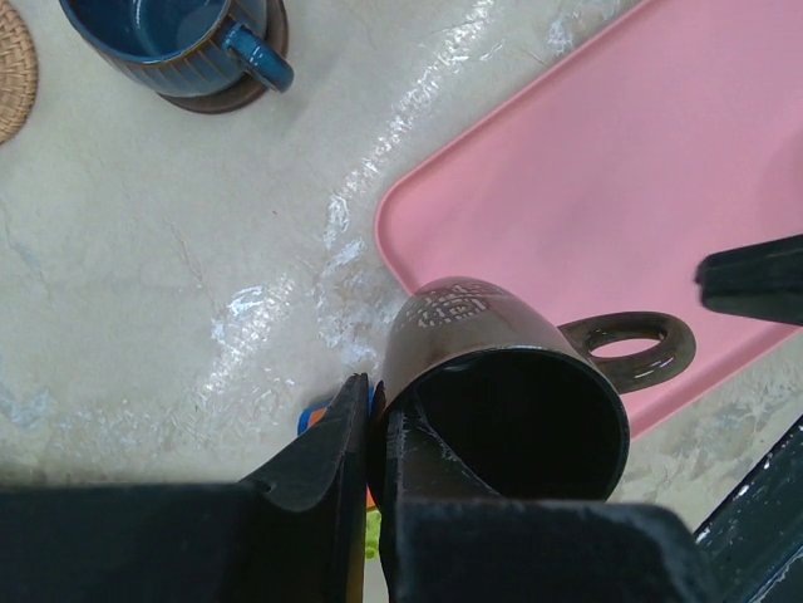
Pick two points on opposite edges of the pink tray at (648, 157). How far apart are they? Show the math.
True size ≈ 22.0 cm
Edges: (550, 72), (757, 356)
Size in pixels = √((757 − 550)² + (356 − 72)²) = 351 px
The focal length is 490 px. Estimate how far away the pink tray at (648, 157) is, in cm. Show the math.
Depth = focal length × true size / size in pixels = 490 × 22.0 / 351 = 30.7 cm
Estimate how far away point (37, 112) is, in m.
0.28
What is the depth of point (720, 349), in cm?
31.5
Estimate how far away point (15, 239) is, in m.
0.29
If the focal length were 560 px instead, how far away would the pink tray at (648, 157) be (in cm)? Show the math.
Depth = focal length × true size / size in pixels = 560 × 22.0 / 351 = 35.1 cm
